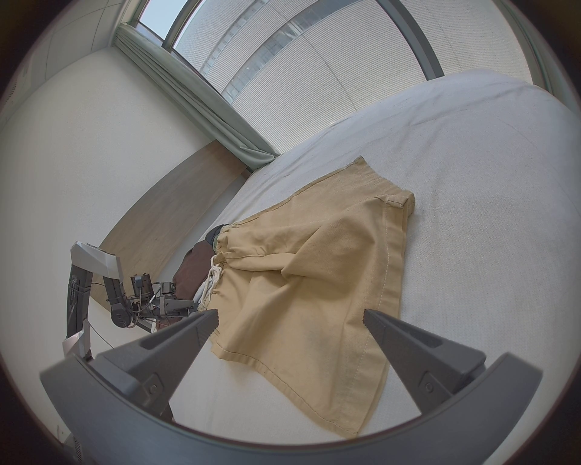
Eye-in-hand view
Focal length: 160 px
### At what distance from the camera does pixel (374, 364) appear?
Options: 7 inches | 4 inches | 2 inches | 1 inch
4 inches

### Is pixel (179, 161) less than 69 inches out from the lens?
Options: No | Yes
Yes

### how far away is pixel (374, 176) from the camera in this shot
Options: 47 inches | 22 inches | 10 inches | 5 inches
10 inches

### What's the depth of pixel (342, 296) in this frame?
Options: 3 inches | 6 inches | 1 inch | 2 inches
6 inches

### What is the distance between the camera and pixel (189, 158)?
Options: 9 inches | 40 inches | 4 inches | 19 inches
40 inches

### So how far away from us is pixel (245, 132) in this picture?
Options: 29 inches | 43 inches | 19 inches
43 inches

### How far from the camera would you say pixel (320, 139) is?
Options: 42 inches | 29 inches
29 inches

